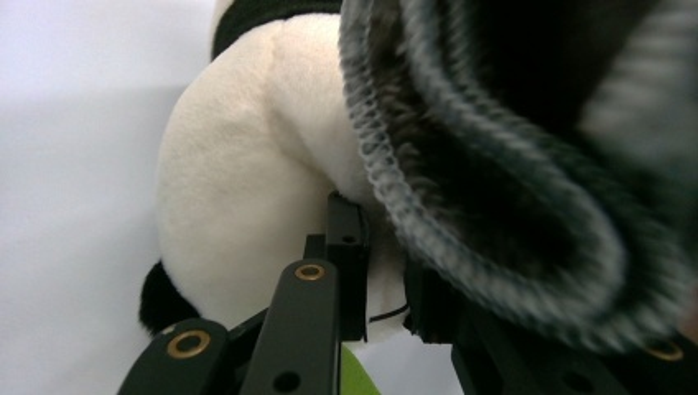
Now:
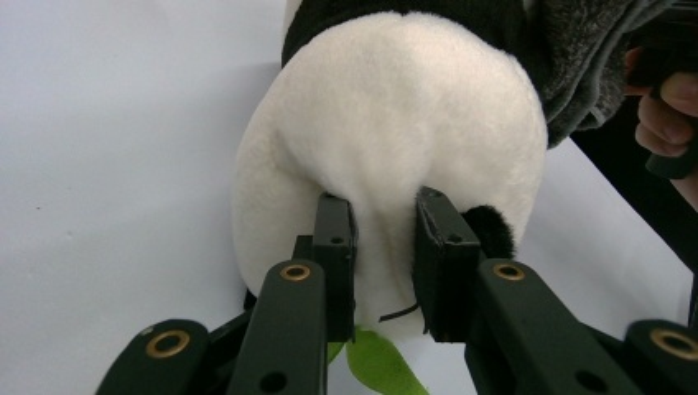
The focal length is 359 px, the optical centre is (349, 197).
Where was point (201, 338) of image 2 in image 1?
on the gripper
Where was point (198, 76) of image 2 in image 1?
[41, 64]
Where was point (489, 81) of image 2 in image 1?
[328, 72]
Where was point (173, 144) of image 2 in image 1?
[2, 142]
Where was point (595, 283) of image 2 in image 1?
hidden
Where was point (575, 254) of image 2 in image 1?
hidden
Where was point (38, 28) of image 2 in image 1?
out of view
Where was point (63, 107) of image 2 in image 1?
out of view
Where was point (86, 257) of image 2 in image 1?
out of view
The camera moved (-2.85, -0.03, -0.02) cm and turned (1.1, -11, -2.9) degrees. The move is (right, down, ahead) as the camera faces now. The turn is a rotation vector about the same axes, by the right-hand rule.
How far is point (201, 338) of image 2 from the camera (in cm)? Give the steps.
Same point in image 1: it moves with the camera, so can't triangulate
Estimated depth ≈ 5.8 cm
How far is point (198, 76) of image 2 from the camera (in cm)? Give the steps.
Same point in image 1: (41, 64)
Lens distortion: small
Without the rotation = (41, 64) rotated by (-1.1, 11, 2.9) degrees = (152, 76)
Disparity in x = 152 - 198 = -46 px
Pixels from centre = 152 - 349 = -197 px
Depth = (focal length × move right - pixels from centre × move ahead) / disparity = (359 × (-2.85) - (-197) × (-0.02)) / (-46) = (-1023.15 - 3.94) / (-46) = -1027.09 / (-46) = 22.3 cm
